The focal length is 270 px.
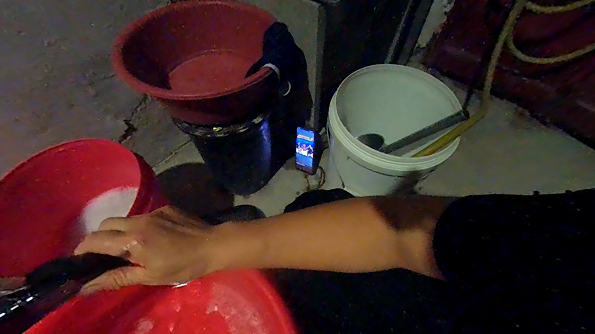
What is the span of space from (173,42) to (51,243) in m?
0.581

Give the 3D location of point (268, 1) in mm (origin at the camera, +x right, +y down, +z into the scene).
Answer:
(-74, -417, 669)

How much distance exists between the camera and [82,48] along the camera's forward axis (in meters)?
0.683

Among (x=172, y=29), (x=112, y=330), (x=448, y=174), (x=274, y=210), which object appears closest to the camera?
(x=112, y=330)

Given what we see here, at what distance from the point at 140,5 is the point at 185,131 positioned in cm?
35.7

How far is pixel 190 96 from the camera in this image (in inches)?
33.10

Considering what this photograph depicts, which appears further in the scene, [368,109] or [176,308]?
[368,109]

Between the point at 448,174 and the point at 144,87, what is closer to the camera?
the point at 448,174

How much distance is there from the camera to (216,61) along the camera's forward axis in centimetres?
79.3

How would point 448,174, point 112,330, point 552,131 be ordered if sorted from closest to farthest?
point 112,330, point 552,131, point 448,174

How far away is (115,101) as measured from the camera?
0.763m

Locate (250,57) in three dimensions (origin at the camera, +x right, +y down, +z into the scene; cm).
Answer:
(-13.8, -31.7, 77.2)

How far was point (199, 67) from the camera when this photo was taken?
801 mm

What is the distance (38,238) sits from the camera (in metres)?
0.555

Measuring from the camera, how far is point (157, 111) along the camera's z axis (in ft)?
2.716

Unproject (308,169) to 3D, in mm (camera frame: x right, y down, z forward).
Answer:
(39, 8, 930)

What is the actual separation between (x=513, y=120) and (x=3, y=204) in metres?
1.023

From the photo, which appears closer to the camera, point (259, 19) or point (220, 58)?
point (259, 19)

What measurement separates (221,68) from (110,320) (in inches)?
26.25

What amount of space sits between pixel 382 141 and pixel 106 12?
2.793ft

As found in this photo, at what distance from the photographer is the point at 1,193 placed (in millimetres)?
518

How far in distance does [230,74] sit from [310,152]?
1.153 ft

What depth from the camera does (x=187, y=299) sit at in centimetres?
45.8
